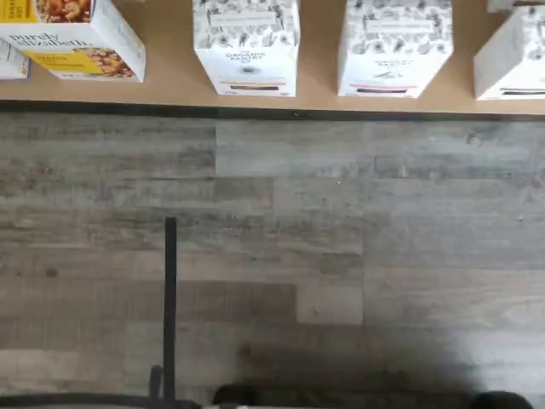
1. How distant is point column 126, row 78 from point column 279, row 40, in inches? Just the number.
11.4
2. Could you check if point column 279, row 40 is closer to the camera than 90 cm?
yes
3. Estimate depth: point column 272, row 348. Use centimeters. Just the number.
82.9
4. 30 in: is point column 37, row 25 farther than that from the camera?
no
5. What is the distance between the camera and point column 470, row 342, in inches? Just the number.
32.1
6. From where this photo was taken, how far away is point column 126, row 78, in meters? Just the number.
0.780
